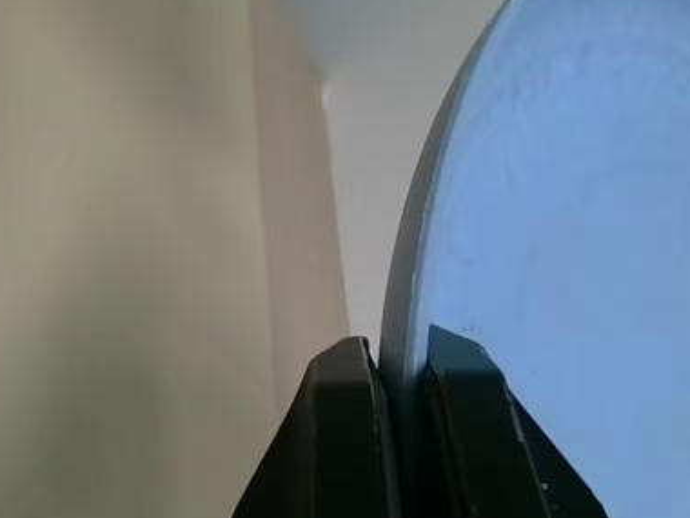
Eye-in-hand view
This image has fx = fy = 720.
**Pixel column 650, row 402 farther than pixel column 335, row 406 by?**
Approx. 7.2 cm

**Depth estimate for pixel column 616, row 139, please.**
Approx. 14.9 cm

**depth from camera for pixel column 561, row 338**
Approx. 13.3 cm

**Range to pixel column 658, row 13?**
Approx. 15.5 cm

**distance camera pixel column 569, row 148**
Approx. 14.0 cm

**the depth at pixel column 680, row 366?**
Approx. 15.2 cm

